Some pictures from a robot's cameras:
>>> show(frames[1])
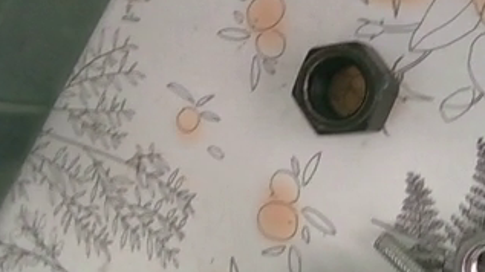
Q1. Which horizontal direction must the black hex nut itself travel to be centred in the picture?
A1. left

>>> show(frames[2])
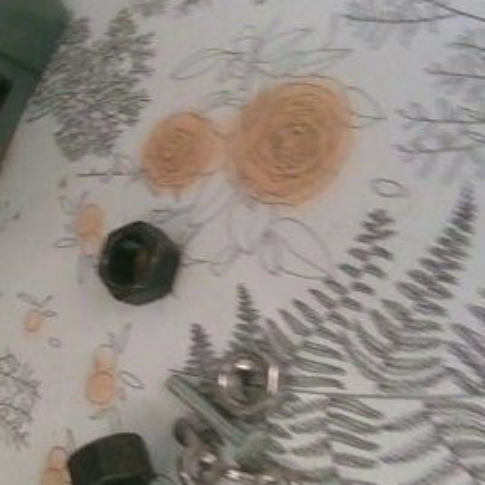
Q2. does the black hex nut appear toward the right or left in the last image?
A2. left

